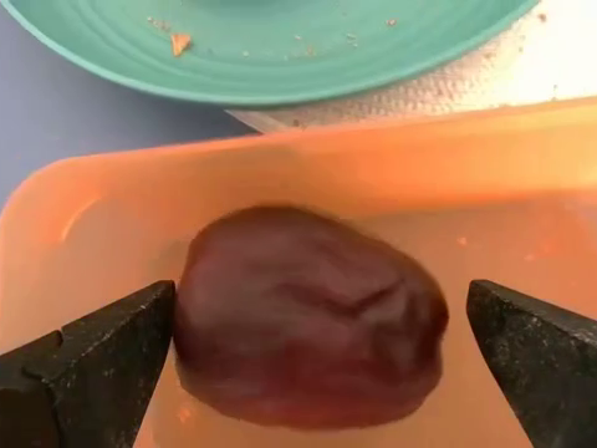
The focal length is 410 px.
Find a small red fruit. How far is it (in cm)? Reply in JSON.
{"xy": [310, 316], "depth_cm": 9.3}
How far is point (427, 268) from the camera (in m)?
0.142
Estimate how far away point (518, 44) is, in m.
0.152
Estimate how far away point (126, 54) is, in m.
0.160
